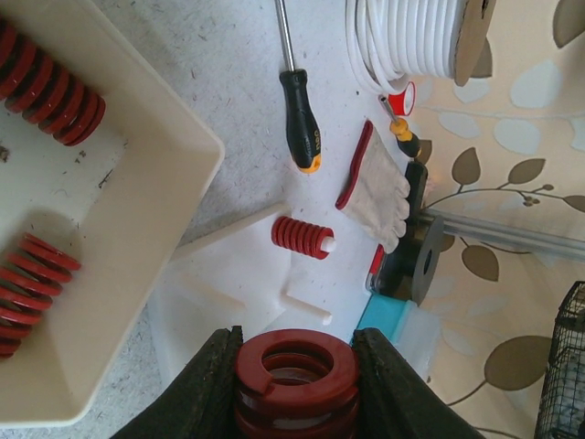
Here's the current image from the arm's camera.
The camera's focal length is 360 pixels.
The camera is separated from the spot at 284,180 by 36.4 cm.
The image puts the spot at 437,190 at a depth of 81.8 cm.
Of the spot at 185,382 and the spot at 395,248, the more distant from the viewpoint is the spot at 395,248.
